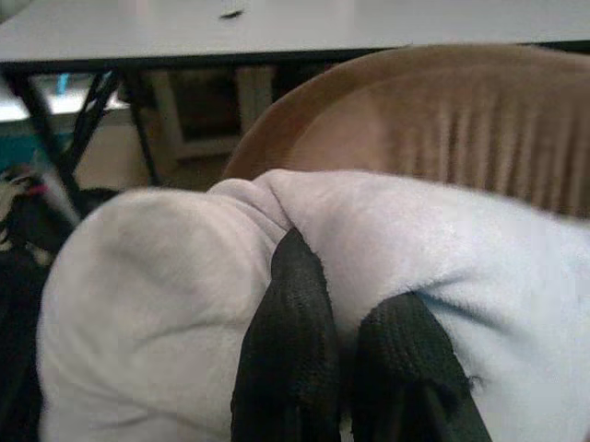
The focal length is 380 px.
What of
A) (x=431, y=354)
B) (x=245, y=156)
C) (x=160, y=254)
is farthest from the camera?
(x=245, y=156)

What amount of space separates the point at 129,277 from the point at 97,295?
10mm

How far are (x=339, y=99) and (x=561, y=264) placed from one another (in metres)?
0.500

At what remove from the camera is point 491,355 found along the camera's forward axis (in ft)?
0.247

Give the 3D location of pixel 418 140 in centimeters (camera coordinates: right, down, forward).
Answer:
(18.6, -12.9, 57.6)

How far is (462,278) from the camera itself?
0.233 ft

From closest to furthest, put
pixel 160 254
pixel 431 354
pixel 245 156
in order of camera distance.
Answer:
pixel 431 354, pixel 160 254, pixel 245 156

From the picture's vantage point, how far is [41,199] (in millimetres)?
968

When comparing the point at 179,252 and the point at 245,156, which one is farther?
the point at 245,156

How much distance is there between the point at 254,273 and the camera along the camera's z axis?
0.295 feet

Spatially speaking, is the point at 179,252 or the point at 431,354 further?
the point at 179,252

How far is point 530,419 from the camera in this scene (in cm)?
7.9

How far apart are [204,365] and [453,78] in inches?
23.90

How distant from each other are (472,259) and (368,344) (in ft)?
0.088

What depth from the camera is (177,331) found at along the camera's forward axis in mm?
88

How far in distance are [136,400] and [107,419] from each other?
0.011 meters

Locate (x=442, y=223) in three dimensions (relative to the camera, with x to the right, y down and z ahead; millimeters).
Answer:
(29, 0, 74)

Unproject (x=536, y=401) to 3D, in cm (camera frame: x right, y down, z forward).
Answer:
(5.0, 3.7, 7.9)

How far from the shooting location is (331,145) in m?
0.524

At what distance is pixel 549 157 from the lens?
575 millimetres

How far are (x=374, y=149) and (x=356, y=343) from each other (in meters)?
0.522

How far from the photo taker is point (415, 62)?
58.1cm

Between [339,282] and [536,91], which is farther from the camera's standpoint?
[536,91]
